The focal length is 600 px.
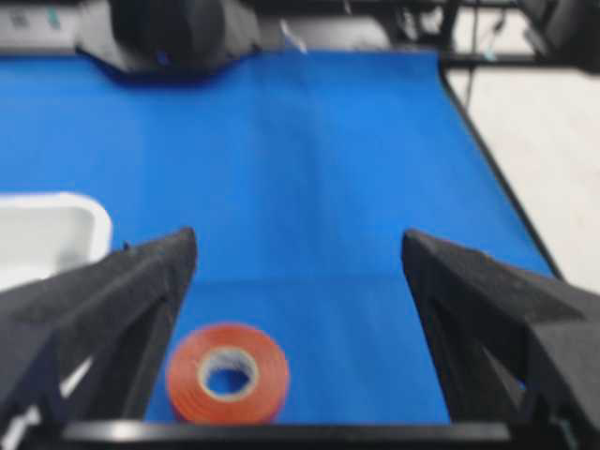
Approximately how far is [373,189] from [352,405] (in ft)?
0.72

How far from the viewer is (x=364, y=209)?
524 mm

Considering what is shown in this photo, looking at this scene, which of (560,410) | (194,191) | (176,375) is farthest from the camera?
(194,191)

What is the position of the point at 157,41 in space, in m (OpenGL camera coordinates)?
(-0.141, 0.193, -0.640)

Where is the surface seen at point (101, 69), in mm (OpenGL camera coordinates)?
(-206, 166, -653)

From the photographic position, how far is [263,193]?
52.9 centimetres

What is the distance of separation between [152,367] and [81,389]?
0.02 m

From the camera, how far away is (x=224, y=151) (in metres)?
0.57

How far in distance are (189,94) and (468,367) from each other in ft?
1.80

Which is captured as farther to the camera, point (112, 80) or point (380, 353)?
point (112, 80)

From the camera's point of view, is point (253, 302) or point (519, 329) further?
point (253, 302)

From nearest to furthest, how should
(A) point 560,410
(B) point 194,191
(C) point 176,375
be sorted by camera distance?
(A) point 560,410 → (C) point 176,375 → (B) point 194,191

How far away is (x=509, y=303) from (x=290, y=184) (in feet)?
1.45

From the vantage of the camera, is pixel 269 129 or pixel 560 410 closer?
pixel 560 410

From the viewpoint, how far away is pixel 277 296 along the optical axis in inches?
17.70

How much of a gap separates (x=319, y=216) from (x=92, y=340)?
418mm

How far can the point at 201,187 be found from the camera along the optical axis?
52.9cm

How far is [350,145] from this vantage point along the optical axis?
0.59m

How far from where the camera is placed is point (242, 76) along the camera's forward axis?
665mm

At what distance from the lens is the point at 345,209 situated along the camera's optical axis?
1.714ft

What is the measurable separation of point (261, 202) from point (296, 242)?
0.182 feet

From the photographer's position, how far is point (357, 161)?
0.57 metres

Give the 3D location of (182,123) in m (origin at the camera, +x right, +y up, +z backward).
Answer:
(-0.106, 0.097, -0.593)
